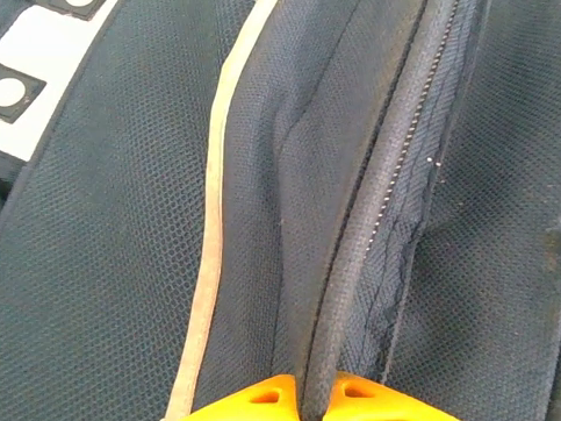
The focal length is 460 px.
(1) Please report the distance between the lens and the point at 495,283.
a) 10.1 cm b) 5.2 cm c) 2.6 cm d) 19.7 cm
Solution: a
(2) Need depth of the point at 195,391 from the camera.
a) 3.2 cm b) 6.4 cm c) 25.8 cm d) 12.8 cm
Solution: d
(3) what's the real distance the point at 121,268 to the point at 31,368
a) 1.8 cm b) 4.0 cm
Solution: b
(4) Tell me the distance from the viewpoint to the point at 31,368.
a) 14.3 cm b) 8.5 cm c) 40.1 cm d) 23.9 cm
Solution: a
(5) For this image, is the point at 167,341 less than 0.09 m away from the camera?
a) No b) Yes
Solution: a
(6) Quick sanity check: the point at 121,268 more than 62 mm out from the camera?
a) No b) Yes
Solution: b
